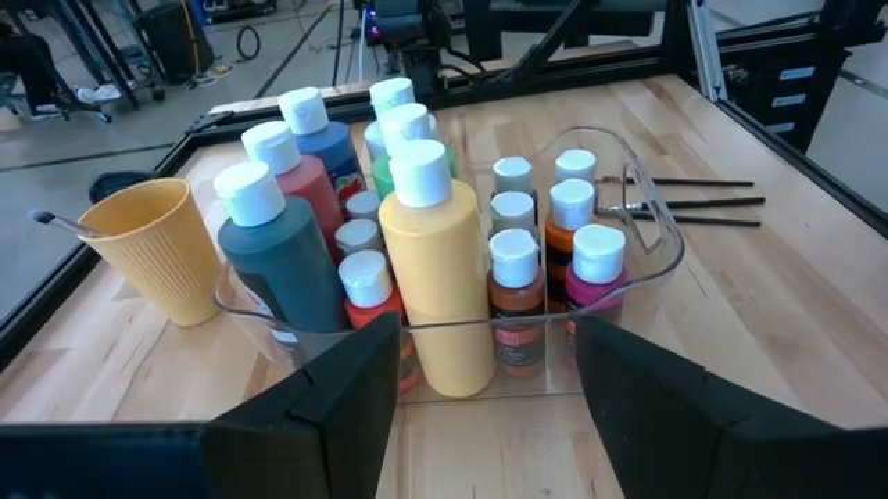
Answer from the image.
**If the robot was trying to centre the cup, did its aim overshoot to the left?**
no

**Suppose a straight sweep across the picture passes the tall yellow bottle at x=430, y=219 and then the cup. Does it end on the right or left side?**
left

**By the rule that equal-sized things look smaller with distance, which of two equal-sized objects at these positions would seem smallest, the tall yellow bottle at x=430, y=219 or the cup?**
the cup

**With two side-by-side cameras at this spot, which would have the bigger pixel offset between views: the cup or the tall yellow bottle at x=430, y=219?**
the tall yellow bottle

